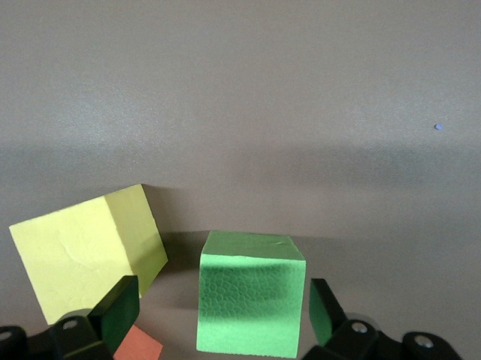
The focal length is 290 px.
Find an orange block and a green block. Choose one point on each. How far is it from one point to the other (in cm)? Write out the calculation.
Orange block: at (137, 346), depth ≈ 22.1 cm
Green block: at (252, 273), depth ≈ 16.7 cm
Offset in the image plane ≈ 11.3 cm
Depth offset = 22.1 - 16.7 = 5.4 cm
Distance = sqrt(offset in the image plane^2 + depth offset^2) = sqrt(11.3^2 + 5.4^2) = 12.5 cm
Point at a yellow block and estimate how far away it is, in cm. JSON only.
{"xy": [77, 249], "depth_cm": 16.7}
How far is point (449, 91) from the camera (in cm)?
20.8
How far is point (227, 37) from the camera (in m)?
0.21
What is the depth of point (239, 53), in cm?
20.7
